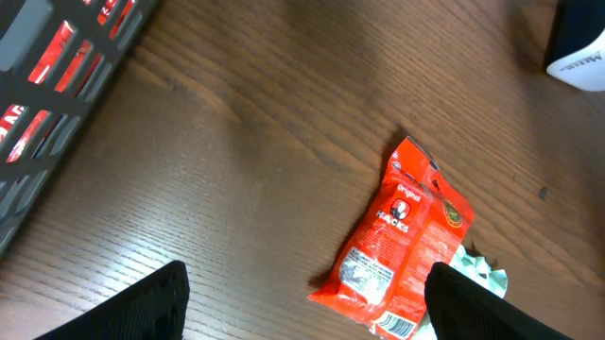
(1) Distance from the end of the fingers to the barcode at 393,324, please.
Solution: 21.6 cm
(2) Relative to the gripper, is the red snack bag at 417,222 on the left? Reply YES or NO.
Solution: NO
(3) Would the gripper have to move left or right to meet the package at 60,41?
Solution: left
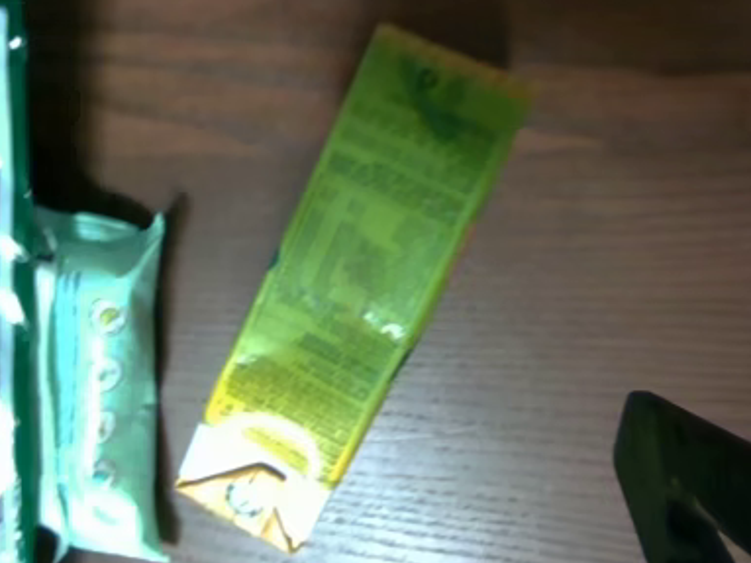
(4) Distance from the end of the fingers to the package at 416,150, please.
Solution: 8.2 cm
